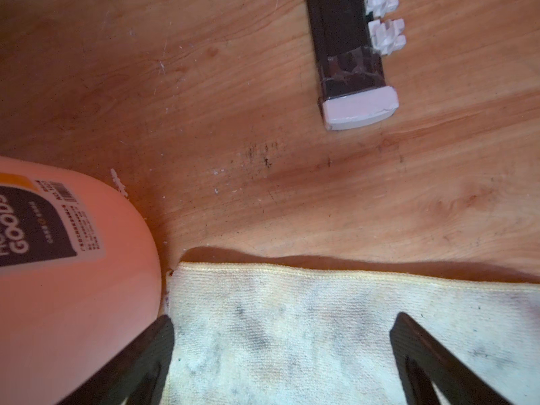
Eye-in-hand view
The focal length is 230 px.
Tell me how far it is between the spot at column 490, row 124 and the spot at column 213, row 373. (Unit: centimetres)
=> 27.6 centimetres
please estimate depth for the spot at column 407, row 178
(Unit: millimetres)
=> 166 millimetres
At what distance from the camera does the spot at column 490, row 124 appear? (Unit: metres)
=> 0.155 metres
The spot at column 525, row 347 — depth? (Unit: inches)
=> 5.7 inches
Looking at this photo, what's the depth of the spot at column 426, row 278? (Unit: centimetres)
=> 15.7 centimetres
